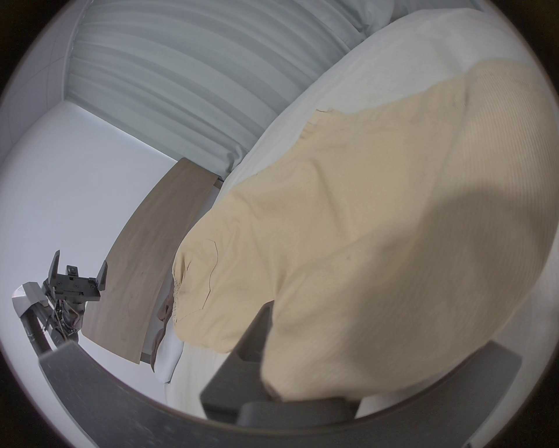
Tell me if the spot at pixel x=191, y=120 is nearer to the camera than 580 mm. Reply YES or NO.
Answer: NO
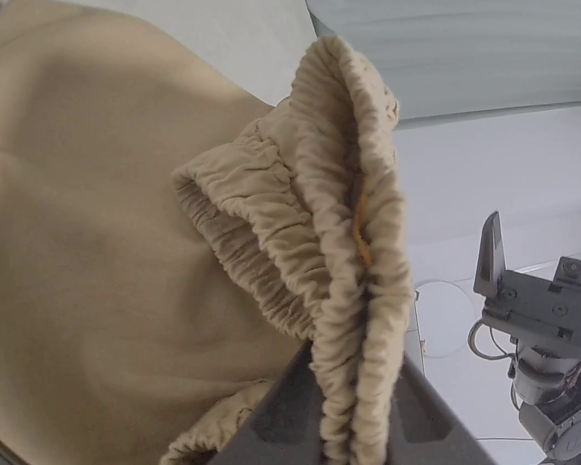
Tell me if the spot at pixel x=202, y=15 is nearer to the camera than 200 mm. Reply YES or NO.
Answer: NO
